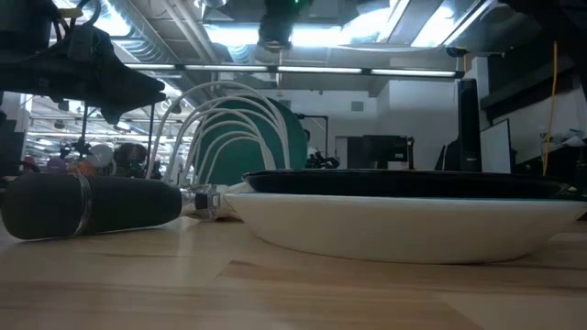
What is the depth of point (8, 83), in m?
0.389
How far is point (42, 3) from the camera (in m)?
0.408
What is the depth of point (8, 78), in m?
0.385
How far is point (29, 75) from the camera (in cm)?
38.8
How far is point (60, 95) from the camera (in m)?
0.415
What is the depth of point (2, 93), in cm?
40.7
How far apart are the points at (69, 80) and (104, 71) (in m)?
0.054
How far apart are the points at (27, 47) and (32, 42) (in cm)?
1.6
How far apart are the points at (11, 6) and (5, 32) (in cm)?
3.4
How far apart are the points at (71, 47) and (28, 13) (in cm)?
12.2
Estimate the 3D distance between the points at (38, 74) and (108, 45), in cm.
10.9
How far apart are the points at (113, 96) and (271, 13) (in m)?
0.290
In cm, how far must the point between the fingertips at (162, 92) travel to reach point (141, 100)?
3.6
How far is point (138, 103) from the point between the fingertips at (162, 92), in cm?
4.2
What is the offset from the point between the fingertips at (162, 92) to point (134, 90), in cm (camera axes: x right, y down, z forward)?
-2.3, 0.7, -4.0
